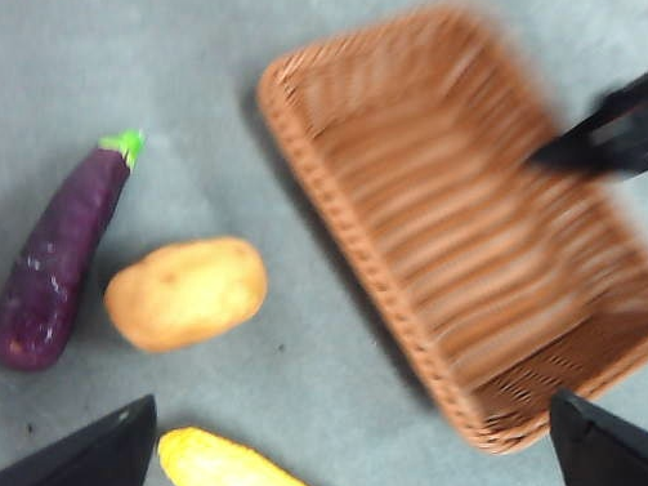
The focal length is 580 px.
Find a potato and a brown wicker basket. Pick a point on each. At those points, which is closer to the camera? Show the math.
Potato: pixel (192, 289), depth ≈ 32.0 cm
Brown wicker basket: pixel (515, 289), depth ≈ 45.9 cm
Compare the depths: 32.0 < 45.9
Closer: potato
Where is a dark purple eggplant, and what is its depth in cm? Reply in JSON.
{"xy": [38, 306], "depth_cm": 30.6}
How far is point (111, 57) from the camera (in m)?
0.422
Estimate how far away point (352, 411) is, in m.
0.385
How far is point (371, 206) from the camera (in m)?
0.447
